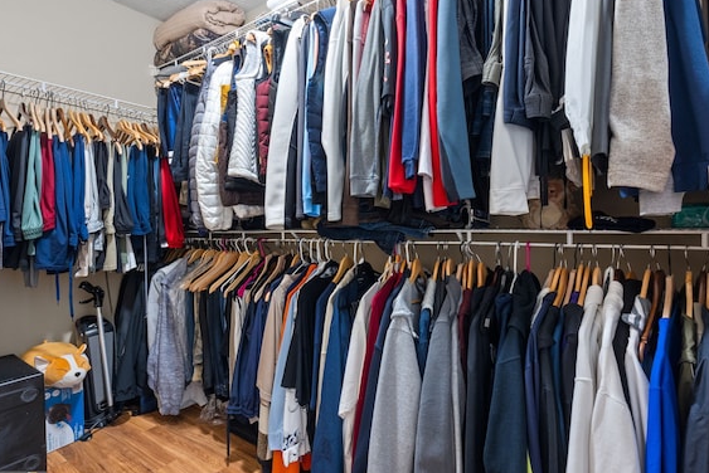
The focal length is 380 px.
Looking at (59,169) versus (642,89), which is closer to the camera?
(642,89)

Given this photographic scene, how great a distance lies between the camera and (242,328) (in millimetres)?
1833

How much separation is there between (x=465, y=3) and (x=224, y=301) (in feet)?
5.46

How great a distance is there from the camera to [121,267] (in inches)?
87.5

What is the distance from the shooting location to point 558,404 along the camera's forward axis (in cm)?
98

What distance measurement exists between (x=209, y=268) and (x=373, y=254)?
99cm

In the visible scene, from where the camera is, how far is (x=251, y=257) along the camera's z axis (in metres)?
2.15

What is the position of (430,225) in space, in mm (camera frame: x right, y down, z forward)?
(282, -40, 1398)

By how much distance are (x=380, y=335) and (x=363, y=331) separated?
105 mm

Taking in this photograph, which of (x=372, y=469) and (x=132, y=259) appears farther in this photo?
(x=132, y=259)

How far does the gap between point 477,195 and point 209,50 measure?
189cm

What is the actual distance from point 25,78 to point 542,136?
8.47 ft

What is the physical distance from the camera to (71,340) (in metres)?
2.47

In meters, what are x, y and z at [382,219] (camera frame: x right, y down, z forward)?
(0.10, -0.06, 1.37)

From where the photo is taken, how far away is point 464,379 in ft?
3.77

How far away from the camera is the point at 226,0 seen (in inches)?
101

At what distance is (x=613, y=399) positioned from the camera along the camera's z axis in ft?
2.89

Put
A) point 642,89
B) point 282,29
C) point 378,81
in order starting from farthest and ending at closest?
point 282,29 > point 378,81 > point 642,89

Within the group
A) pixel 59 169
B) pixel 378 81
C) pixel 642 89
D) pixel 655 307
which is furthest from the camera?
pixel 59 169

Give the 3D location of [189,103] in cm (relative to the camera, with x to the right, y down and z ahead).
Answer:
(-91, -74, 213)

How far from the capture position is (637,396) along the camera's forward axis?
90cm

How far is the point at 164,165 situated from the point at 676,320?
2501 millimetres
